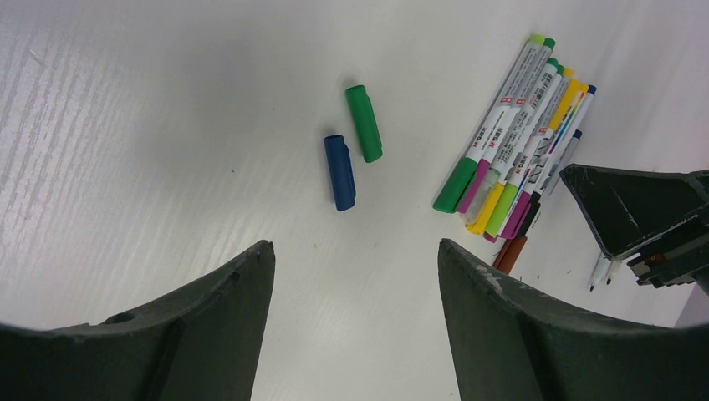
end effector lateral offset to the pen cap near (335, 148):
11mm left
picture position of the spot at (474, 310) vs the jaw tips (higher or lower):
lower
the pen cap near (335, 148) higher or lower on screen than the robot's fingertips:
higher
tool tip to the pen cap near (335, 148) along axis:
64mm
